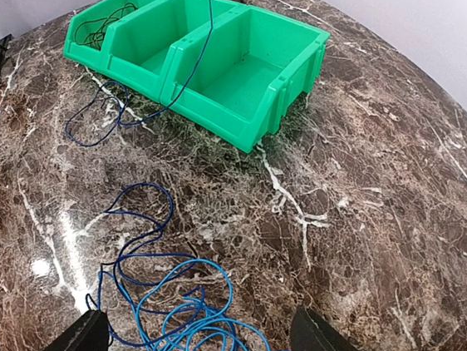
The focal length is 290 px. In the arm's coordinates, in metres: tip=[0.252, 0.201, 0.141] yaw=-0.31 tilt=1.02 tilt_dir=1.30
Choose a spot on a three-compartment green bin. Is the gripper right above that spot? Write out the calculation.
Three-compartment green bin: at (264, 56)
Going straight down, the gripper lands at: (210, 336)
Error right in the image ~ 0.086 m
Error up in the image ~ 0.341 m
Image right, in the arm's axes = (cos(yaw), sin(yaw)) = (cos(-0.31), sin(-0.31)) = (0.952, -0.305)
Image up, in the arm's axes = (-sin(yaw), cos(yaw)) = (0.305, 0.952)
Move = error right * image right + error up * image up = 0.086 * (0.952, -0.305) + 0.341 * (0.305, 0.952) = (0.186, 0.298) m
New position = tip + move = (0.252, 0.201) + (0.186, 0.298) = (0.438, 0.499) m
Length of the move = sqrt(0.186**2 + 0.298**2) = 0.351 m
Lined up (within 0.02 m)? 0.351 >= 0.02, so no
